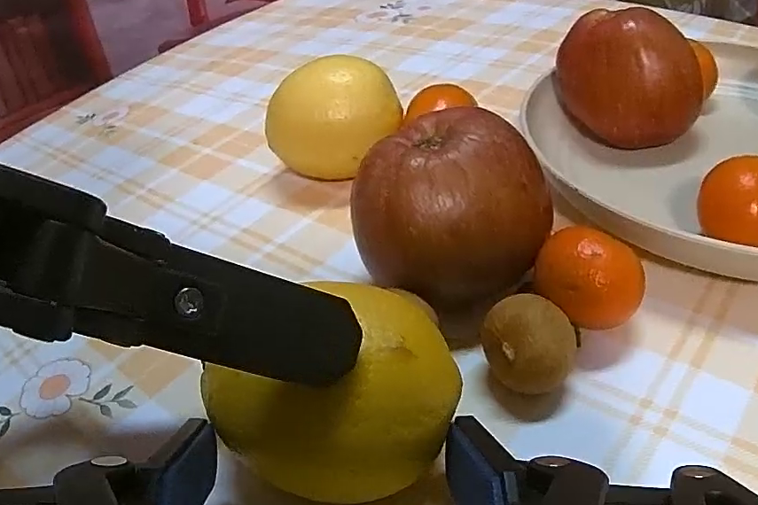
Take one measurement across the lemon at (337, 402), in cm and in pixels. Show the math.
Actual size ≈ 4.8 cm
Endpoints: (251, 467), (437, 328)
Size in the image = √((437 − 251)² + (467 − 328)²) = 232 px
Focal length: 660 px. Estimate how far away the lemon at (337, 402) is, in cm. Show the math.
Distance = focal length × actual size ÷ size in the image = 660 × 4.8 ÷ 232 = 13.7 cm
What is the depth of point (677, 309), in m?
0.198
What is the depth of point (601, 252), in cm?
18.3
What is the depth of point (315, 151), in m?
0.283
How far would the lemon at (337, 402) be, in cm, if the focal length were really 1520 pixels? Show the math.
Distance = focal length × actual size ÷ size in the image = 1520 × 4.8 ÷ 232 = 31.4 cm
